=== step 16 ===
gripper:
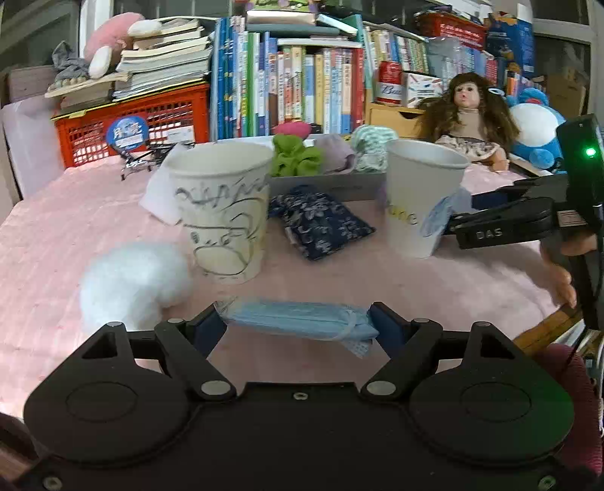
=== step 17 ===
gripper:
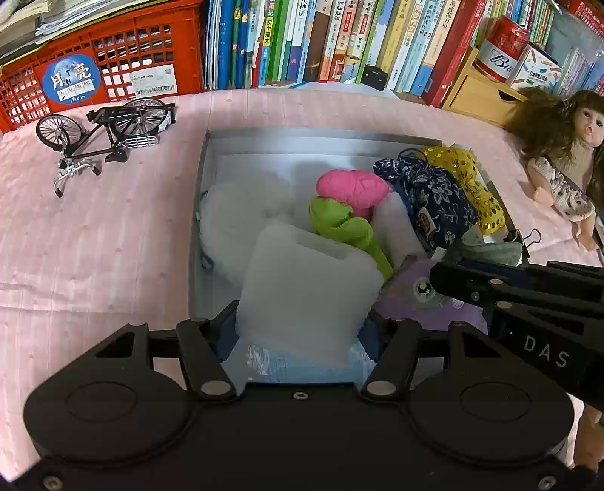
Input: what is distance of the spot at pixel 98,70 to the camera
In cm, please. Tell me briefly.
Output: Approximately 23.0 centimetres.
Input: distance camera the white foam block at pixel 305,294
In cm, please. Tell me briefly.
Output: Around 12.5 centimetres.
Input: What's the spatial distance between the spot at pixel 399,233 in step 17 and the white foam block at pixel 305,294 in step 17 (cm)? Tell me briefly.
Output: Just about 8.6 centimetres.
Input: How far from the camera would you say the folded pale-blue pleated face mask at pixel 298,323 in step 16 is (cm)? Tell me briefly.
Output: 12.4 centimetres, roughly.
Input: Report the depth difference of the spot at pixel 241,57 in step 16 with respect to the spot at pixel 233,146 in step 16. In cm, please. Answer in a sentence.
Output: The spot at pixel 241,57 in step 16 sits 29.5 centimetres further back.
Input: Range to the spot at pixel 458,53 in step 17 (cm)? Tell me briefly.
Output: About 29.7 centimetres from the camera.
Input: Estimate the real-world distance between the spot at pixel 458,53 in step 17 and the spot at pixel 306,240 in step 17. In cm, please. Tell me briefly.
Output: 38.8 centimetres or so.
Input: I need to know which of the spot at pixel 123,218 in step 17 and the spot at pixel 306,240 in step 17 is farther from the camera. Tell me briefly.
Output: Farther: the spot at pixel 123,218 in step 17
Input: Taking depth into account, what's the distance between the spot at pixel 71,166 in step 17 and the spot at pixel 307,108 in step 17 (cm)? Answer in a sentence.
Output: They're about 27.4 centimetres apart.
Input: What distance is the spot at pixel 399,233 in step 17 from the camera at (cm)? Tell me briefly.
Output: Roughly 17.7 centimetres from the viewpoint.
